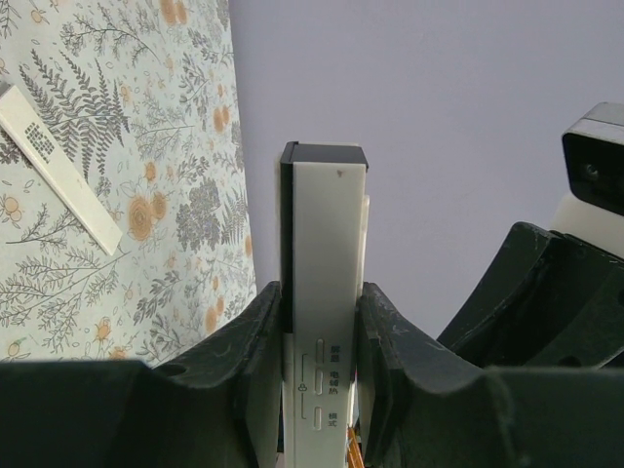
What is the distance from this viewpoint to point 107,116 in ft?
1.268

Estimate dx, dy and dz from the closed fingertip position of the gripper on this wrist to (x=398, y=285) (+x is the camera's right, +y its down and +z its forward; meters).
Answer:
(0.166, 0.081, 0.670)

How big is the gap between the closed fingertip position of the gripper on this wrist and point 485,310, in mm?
84

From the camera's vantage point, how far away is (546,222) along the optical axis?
2.464ft

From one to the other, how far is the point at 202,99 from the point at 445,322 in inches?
23.53

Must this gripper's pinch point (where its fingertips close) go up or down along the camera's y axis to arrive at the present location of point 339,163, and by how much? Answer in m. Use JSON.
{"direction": "up", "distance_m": 0.038}

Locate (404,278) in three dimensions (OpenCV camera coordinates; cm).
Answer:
(18.2, 8.7, 81.4)

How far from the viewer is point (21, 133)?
284 millimetres

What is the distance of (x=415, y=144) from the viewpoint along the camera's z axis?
2.493 ft

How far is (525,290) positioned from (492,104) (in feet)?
2.091

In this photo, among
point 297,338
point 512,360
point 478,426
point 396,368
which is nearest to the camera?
point 478,426

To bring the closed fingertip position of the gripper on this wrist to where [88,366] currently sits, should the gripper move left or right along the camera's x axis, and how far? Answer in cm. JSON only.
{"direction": "left", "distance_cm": 2.3}

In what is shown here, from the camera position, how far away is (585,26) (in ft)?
2.220

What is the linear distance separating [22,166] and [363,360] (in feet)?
0.940

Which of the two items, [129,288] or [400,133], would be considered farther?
[400,133]

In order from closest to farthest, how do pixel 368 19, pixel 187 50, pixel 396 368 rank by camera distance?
pixel 396 368 → pixel 187 50 → pixel 368 19

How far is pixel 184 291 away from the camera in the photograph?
20.62 inches

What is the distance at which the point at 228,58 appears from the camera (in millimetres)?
719

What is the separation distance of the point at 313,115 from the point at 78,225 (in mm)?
518

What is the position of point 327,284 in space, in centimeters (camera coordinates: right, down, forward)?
(0.4, 1.4, 11.6)

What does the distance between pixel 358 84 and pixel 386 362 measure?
0.740m

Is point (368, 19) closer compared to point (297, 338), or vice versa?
point (297, 338)

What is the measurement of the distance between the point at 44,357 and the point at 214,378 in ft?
0.986

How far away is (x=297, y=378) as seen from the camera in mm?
128

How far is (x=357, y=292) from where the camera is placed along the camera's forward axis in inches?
4.65

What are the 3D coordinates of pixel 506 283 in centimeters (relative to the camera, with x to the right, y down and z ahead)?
(8.9, 2.3, 18.7)
